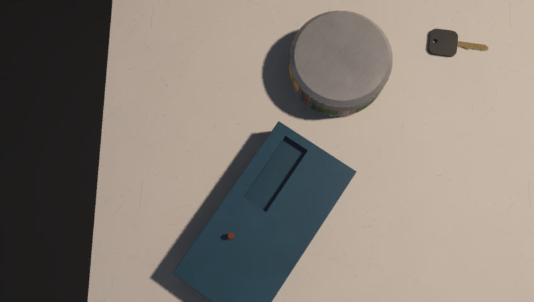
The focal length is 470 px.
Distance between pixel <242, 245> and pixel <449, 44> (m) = 0.253
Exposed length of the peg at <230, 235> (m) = 0.008
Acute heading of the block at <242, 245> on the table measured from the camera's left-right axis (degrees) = 56
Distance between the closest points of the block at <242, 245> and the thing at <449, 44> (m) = 0.134
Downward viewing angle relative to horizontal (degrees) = 78
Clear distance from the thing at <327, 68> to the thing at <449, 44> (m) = 0.042
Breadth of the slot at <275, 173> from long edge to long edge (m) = 0.022
